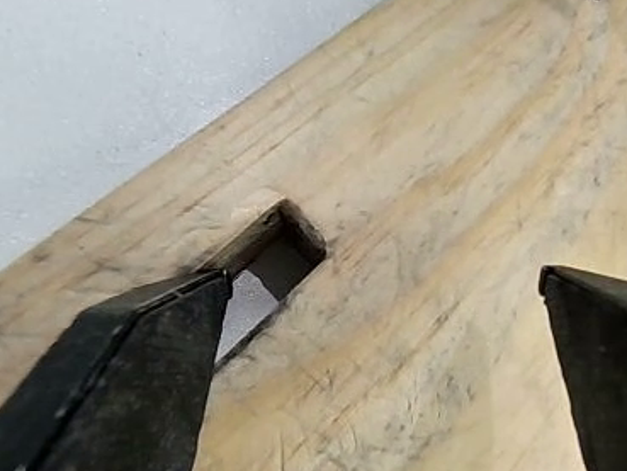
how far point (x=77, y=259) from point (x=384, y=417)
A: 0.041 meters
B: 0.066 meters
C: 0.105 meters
B
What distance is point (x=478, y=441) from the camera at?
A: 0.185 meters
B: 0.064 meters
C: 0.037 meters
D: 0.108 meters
D
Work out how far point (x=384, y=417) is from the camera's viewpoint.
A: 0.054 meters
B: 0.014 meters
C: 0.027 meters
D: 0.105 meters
D
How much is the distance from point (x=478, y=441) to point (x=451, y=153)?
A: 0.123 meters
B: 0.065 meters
B
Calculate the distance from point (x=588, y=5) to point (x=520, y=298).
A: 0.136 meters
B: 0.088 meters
B
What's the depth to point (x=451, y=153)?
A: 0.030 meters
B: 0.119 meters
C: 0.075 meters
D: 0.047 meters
B
